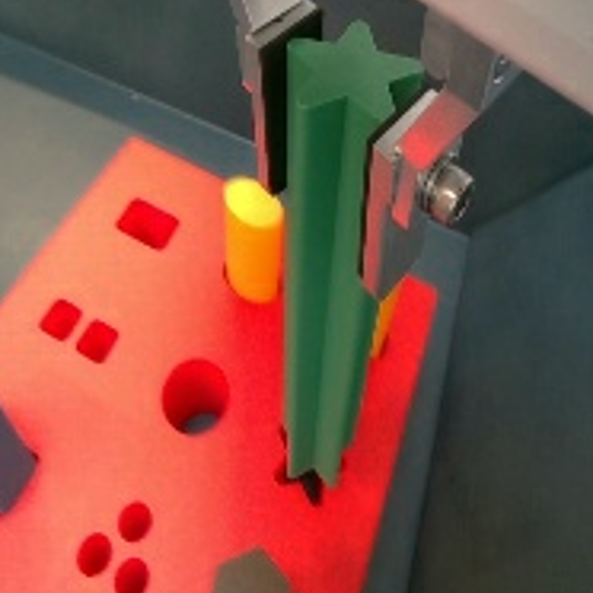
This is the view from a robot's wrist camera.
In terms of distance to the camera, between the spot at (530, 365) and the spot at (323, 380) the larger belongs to the spot at (530, 365).
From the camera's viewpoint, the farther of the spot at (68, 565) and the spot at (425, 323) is the spot at (425, 323).
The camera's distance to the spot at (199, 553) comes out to 23.4 cm.
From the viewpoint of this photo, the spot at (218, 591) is 18.0 cm away.
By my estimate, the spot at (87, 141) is 42.4 cm from the camera.
